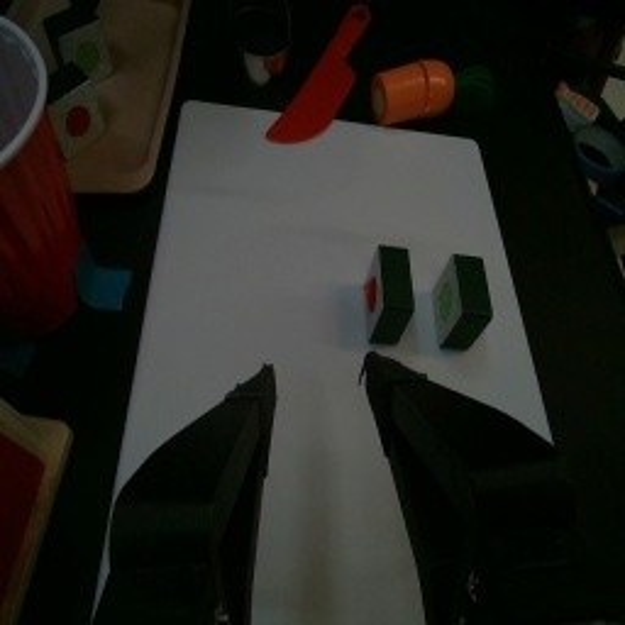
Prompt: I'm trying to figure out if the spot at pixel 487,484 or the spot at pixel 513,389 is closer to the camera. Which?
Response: spot at pixel 487,484

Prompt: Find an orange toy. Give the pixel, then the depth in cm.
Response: 416,91, 31.3 cm

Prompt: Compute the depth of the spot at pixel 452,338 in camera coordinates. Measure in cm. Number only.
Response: 24.1

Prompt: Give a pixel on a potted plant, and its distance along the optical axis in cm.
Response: Potted plant not found.

